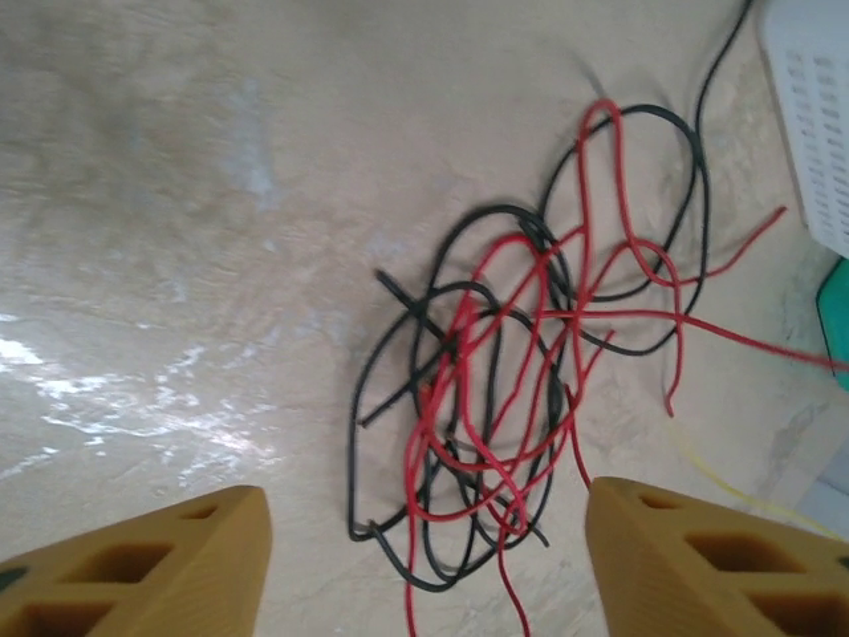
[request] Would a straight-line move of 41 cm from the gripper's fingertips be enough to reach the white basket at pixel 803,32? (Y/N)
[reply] Y
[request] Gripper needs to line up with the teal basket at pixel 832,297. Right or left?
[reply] right
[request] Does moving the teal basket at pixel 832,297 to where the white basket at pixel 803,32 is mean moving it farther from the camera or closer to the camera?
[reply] closer
